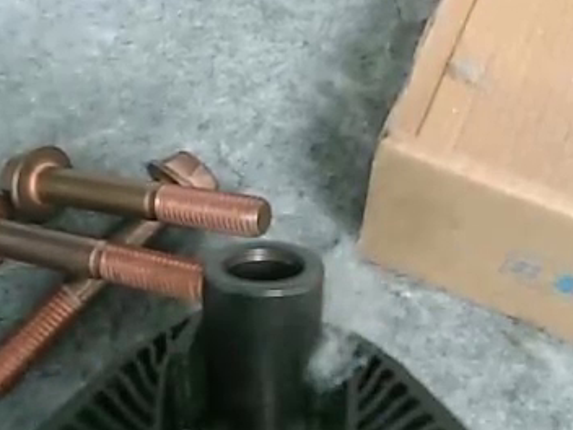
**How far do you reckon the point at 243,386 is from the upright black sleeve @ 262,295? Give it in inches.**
0.6

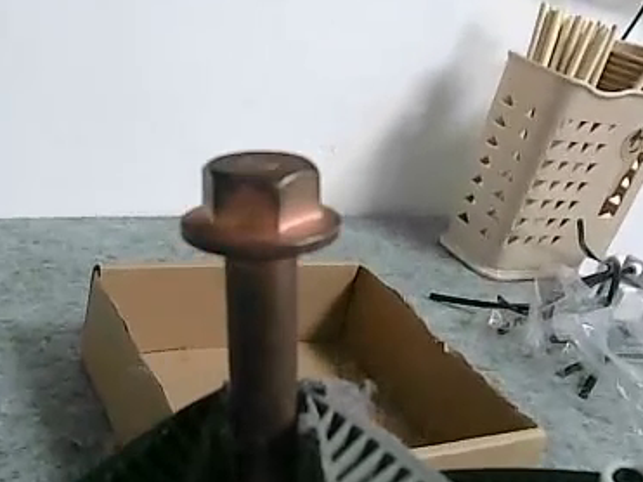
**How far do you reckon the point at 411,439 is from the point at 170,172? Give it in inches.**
11.0

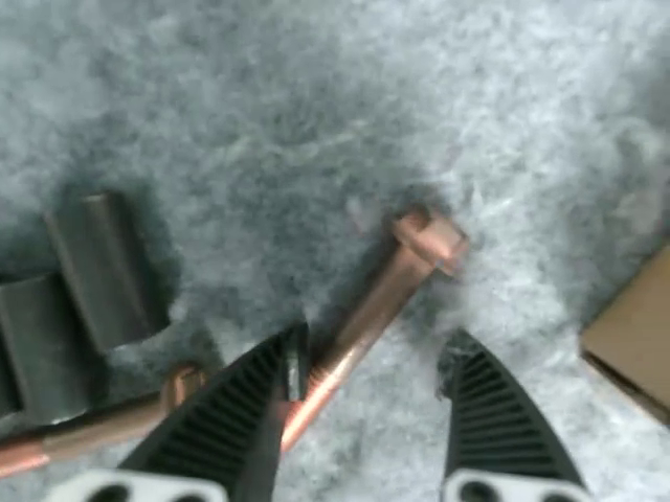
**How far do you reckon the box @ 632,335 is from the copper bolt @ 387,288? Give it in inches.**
2.2

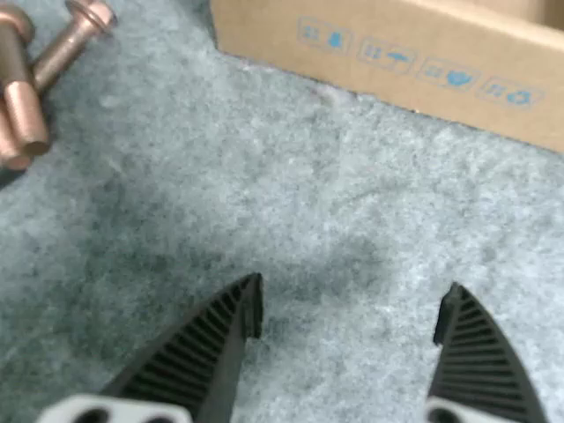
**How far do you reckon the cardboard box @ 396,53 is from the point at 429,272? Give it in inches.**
3.1

